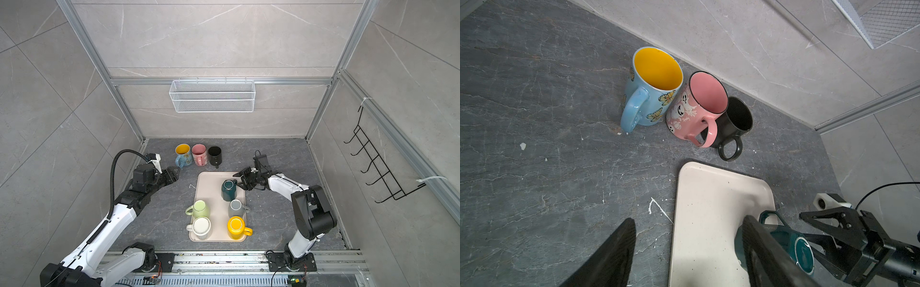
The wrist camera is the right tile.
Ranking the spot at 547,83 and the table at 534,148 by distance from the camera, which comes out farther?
The spot at 547,83, it's more distant.
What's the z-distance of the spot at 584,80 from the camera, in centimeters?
Somewhere near 31.2 cm.
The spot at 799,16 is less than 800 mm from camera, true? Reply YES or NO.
YES
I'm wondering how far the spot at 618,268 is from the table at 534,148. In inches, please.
Close to 10.2 in.
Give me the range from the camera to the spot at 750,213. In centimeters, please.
About 37.4 cm from the camera.
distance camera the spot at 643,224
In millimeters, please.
Somewhere near 264 mm.
